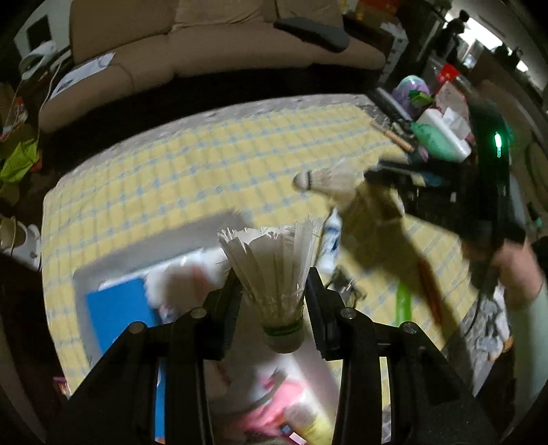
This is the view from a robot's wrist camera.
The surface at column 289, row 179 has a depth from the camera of 310 mm.
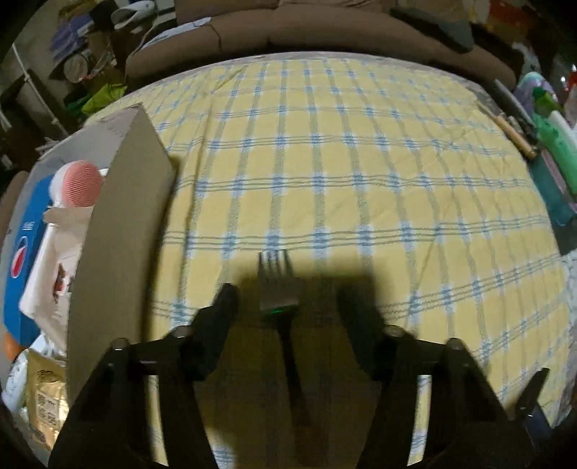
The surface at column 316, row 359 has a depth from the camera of 104 mm.
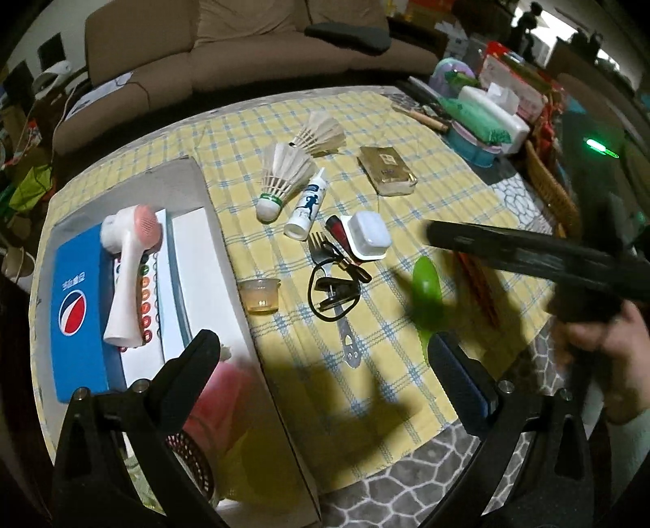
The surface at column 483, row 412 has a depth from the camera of 56 mm.
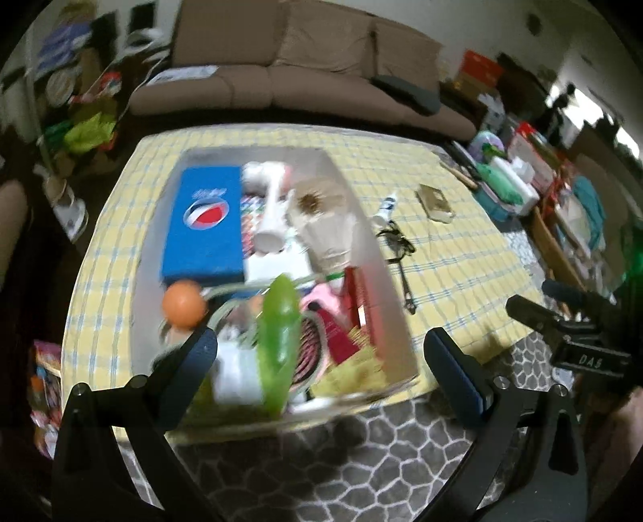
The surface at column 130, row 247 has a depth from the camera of 243 mm.
